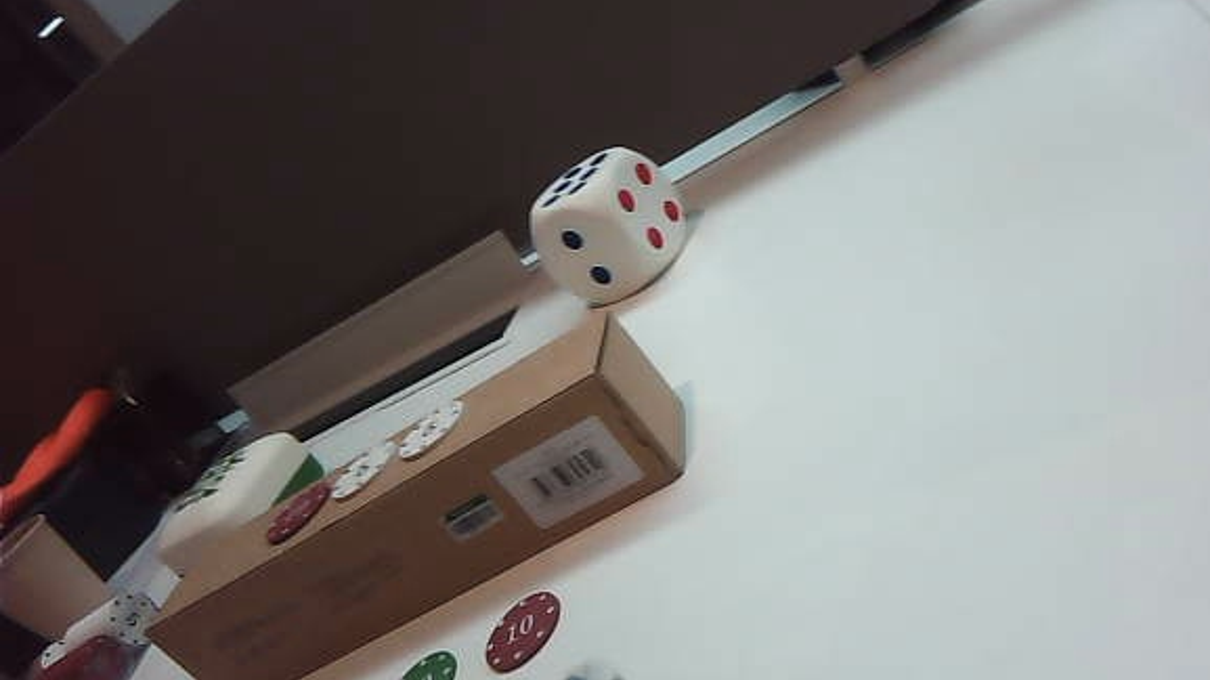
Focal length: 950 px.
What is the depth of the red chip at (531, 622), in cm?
38.8
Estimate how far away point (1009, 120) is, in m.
0.527
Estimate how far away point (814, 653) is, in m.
0.306
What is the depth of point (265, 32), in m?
0.770
